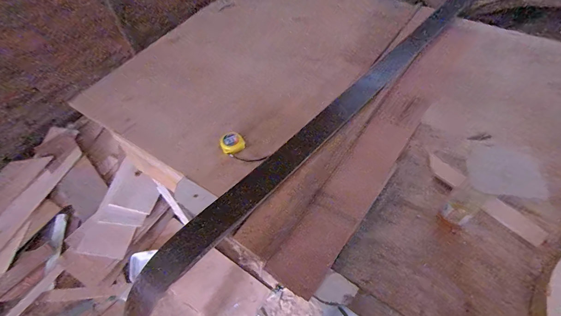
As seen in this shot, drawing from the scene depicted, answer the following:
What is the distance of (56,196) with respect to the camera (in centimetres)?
152.8

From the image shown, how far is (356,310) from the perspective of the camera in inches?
51.02

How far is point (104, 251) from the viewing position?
1452mm

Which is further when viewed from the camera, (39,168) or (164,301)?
(39,168)

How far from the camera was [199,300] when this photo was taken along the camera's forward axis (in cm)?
136.6

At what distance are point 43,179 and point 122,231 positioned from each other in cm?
50.0

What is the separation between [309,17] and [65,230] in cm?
145.6

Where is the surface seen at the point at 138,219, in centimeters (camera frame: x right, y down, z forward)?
(-69.1, 29.7, 151.0)

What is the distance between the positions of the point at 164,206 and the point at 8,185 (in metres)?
0.737

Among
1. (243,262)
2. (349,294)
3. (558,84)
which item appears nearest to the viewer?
(558,84)

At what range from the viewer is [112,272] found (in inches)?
56.29

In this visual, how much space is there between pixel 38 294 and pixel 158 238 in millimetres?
524

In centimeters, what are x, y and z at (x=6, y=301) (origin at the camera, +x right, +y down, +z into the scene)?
(-116.2, 60.8, 132.0)

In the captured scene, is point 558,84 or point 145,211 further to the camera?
point 145,211

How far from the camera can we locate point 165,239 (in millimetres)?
1507

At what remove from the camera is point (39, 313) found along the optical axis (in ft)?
4.265

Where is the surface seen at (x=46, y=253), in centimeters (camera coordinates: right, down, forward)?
(-108.4, 44.3, 144.0)

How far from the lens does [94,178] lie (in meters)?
1.638

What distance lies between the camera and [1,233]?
1.407 m

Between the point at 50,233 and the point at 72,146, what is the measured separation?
43.8 cm

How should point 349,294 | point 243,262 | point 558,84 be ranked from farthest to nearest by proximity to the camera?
1. point 243,262
2. point 349,294
3. point 558,84

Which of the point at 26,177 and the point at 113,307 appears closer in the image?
the point at 113,307

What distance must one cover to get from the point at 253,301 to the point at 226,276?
16.4 centimetres
